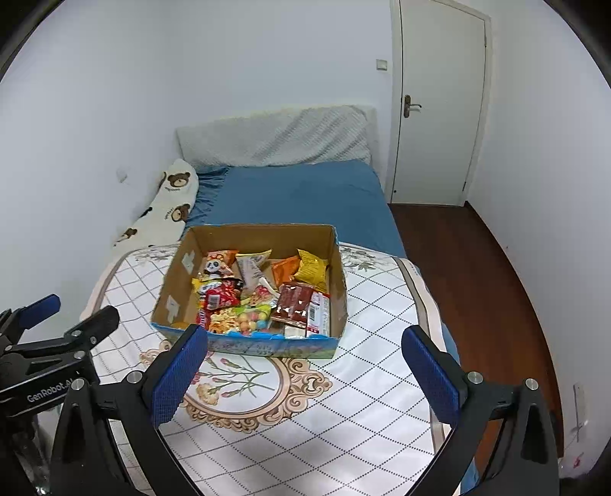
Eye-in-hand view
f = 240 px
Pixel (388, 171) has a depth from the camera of 180 cm.
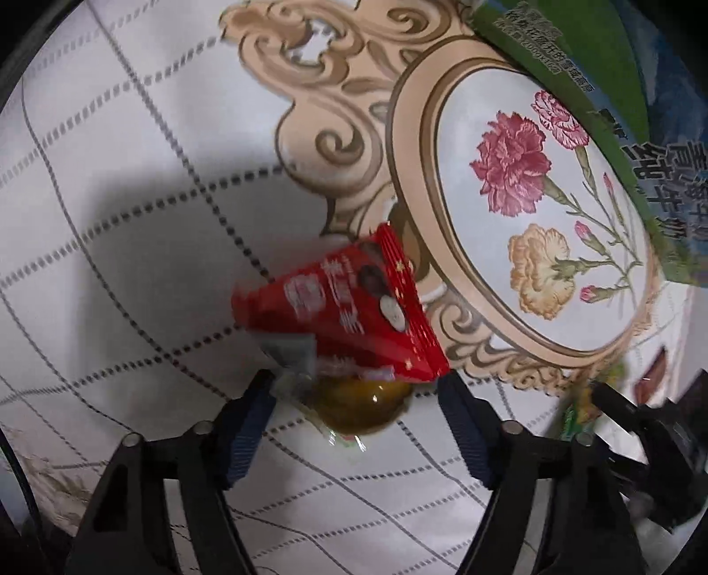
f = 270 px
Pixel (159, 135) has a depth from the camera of 6 cm.
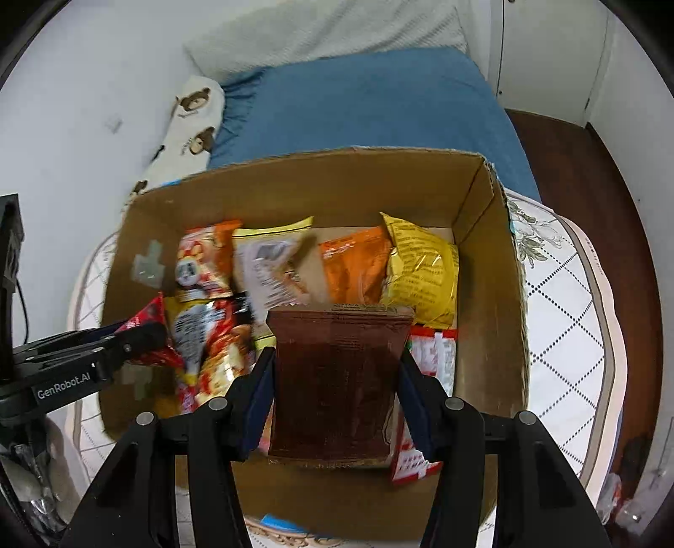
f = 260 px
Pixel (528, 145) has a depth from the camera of 102 cm.
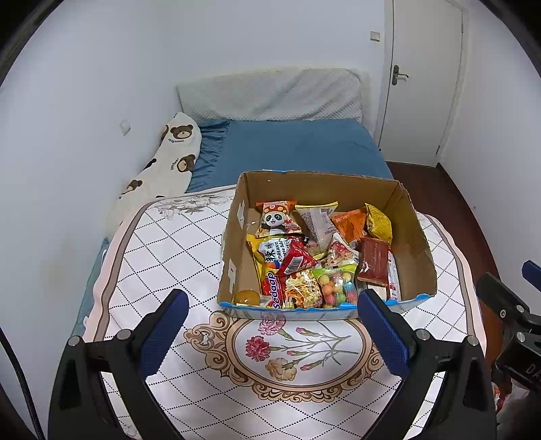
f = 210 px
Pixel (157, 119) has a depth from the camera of 116 cm.
